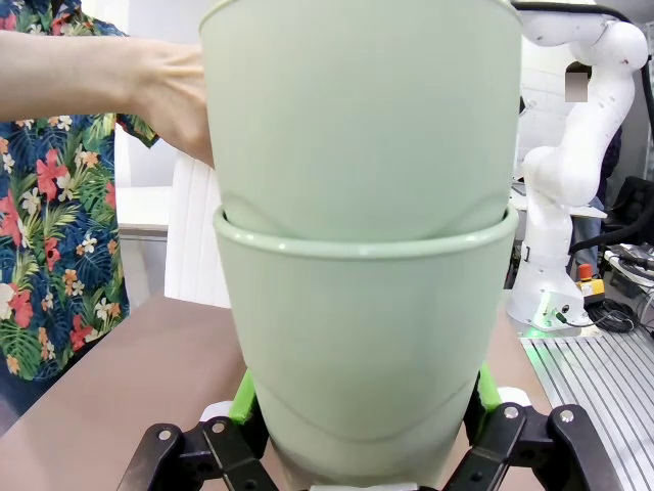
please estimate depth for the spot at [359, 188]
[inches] Approx. 2.5 in
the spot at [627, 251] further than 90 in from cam No
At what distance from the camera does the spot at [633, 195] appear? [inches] Approx. 79.9 in
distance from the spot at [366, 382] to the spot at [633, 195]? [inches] Approx. 117.2 in
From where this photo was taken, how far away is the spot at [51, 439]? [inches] Approx. 11.1 in
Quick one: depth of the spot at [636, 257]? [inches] Approx. 32.7 in
